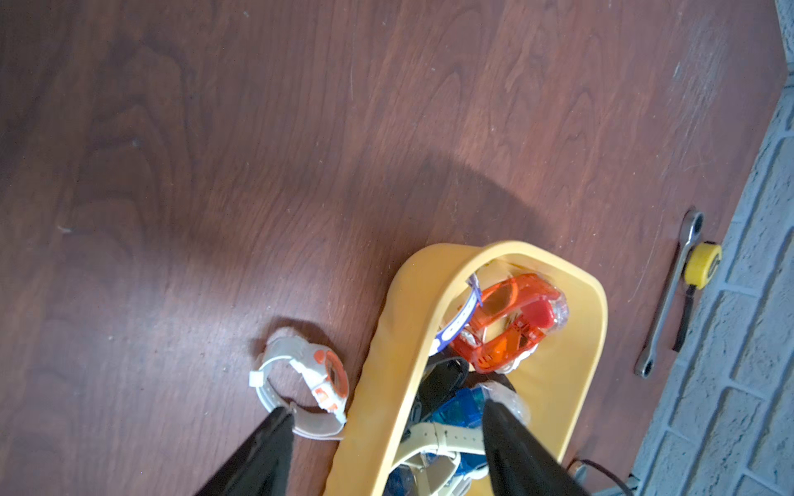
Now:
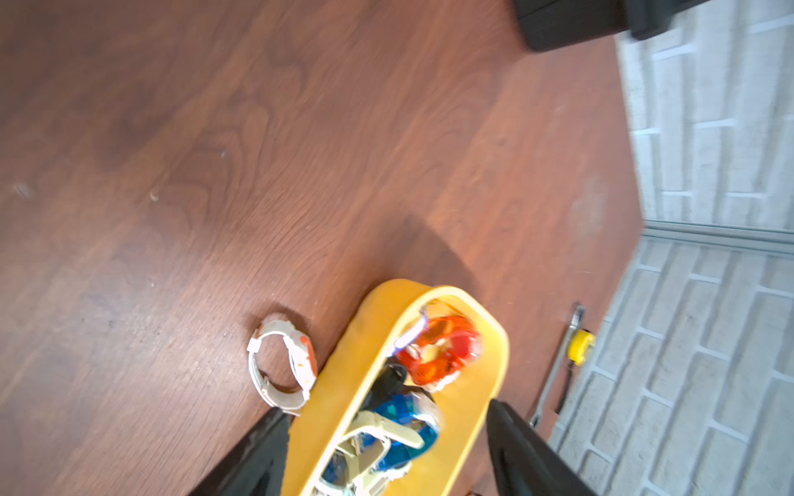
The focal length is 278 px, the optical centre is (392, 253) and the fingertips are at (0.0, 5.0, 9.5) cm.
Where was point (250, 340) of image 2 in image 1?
[252, 372]
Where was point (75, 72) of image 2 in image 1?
out of view
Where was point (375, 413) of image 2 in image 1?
[434, 422]
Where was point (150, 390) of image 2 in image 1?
[158, 449]
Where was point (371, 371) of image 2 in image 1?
[413, 379]
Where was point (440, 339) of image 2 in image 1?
[505, 313]
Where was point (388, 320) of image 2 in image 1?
[422, 311]
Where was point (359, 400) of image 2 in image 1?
[405, 415]
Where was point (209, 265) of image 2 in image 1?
[173, 294]
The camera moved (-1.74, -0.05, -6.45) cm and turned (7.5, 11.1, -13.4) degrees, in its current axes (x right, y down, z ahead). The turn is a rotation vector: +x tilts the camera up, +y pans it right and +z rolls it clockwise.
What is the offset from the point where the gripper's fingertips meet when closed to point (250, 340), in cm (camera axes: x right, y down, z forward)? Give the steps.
Same point in image 1: (252, 372)
Lens distortion: small
Corrected for the turn = (252, 372) rotated by (-7.5, -11.1, 13.4) degrees = (128, 388)
Parallax in x = 128 - 250 = -122 px
Pixels from centre = 128 - 392 = -264 px
Depth = (focal length * move right - pixels from centre * move ahead) / parallax = (278 * (-1.74) - (-264) * (-6.45)) / (-122) = (-483.72 - 1702.8) / (-122) = -2186.52 / (-122) = 17.9 cm
Right of the camera ≈ -9.1 cm
Down from the camera ≈ 5.2 cm
From the fingertips = (right, down, depth) - fingertips = (-9.1, 5.2, 17.9) - (0.0, 5.0, 9.5) = (-9.1, 0.2, 8.4) cm
Between the fingers? no
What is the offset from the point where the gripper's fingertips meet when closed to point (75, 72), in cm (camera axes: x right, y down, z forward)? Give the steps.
Same point in image 1: out of view, so can't triangulate
Depth ≈ 12.6 cm
Right of the camera ≈ -14.4 cm
Down from the camera ≈ -7.7 cm
From the fingertips = (right, down, depth) - fingertips = (-14.4, -7.7, 12.6) - (0.0, 5.0, 9.5) = (-14.4, -12.7, 3.1) cm
Between the fingers? no
